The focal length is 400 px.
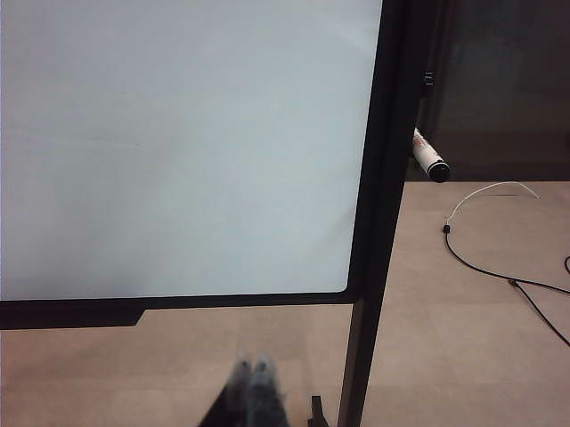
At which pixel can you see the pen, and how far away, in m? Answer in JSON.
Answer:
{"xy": [427, 157], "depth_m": 0.314}

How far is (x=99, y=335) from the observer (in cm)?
132.5

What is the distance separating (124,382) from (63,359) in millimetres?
229

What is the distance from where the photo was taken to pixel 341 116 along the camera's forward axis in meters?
0.34

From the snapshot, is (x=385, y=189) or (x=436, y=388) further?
(x=436, y=388)

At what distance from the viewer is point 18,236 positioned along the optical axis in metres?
0.38

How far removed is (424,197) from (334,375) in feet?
3.78

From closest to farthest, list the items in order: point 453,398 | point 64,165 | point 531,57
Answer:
point 64,165 → point 453,398 → point 531,57

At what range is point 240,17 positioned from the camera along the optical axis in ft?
0.96

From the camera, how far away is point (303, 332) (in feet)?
4.39

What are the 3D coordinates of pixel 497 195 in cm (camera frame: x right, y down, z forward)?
(105.8, -8.7, 207.9)

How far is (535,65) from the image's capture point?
1.90m

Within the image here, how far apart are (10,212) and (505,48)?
2075 mm

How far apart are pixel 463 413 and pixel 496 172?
1520 millimetres

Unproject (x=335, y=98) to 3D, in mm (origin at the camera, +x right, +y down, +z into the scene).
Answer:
(37, -92, 328)

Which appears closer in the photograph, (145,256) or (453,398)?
(145,256)

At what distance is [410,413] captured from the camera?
1.05 meters

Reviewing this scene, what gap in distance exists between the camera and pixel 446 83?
1.94 m
